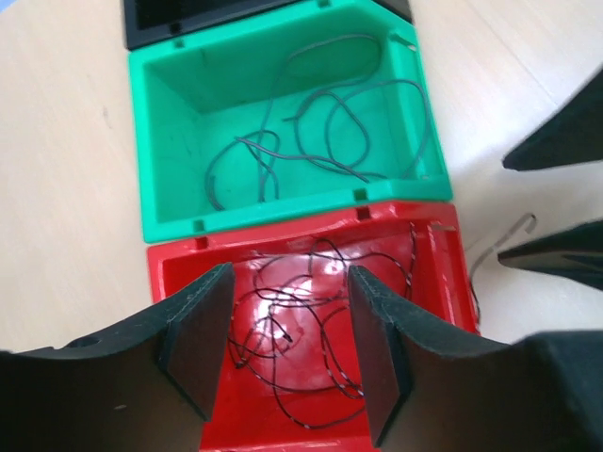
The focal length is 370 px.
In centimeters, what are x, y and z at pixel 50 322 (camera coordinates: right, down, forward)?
(-21.2, 7.6, 30.4)

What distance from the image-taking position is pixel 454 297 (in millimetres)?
208

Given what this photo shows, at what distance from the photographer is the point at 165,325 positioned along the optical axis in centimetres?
8.5

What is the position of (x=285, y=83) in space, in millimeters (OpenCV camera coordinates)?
(-14, -107, 265)

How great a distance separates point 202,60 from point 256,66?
3.5 centimetres

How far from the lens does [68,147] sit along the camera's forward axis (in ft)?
1.05

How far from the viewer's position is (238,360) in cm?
26.3

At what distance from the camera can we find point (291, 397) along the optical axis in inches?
9.89

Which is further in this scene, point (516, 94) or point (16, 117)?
point (16, 117)

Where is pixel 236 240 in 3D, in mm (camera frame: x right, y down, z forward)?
(-36, 5, 197)

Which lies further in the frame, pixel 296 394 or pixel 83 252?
pixel 83 252

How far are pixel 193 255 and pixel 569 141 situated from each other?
0.20 meters

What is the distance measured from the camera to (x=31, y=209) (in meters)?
0.32

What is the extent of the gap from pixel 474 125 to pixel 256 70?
0.511 ft

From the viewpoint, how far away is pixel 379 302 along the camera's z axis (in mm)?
100

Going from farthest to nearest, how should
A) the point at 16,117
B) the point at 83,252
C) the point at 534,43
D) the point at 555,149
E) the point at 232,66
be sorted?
the point at 16,117 > the point at 83,252 > the point at 534,43 > the point at 232,66 > the point at 555,149

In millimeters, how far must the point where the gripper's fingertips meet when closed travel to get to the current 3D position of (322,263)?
115

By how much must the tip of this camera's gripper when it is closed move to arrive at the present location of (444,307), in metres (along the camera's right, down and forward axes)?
(0.085, 0.027, 0.058)

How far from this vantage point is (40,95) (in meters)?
0.33

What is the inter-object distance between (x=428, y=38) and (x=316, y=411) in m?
0.28

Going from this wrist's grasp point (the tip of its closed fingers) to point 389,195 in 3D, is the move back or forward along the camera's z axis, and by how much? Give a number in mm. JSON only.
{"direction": "forward", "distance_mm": 36}

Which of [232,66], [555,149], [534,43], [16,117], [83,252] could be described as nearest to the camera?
[555,149]

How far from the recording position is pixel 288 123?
0.914ft

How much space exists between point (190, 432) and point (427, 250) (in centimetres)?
16.6

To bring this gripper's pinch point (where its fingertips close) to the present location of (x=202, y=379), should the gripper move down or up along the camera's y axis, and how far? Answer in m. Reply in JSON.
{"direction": "down", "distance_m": 0.027}

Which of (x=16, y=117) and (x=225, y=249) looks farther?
(x=16, y=117)

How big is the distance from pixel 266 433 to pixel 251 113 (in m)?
0.22
